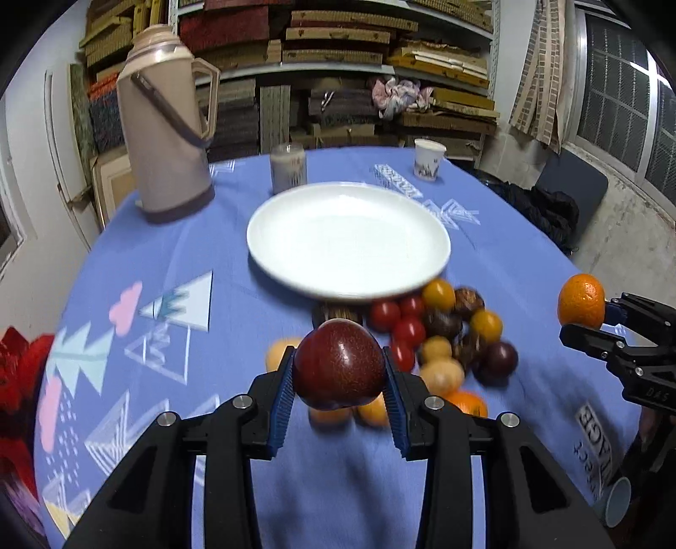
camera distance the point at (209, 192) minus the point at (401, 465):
277 millimetres
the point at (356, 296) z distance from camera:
230 millimetres
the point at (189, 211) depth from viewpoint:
405 millimetres
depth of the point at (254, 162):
570 millimetres
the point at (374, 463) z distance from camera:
162 millimetres
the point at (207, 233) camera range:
364 millimetres
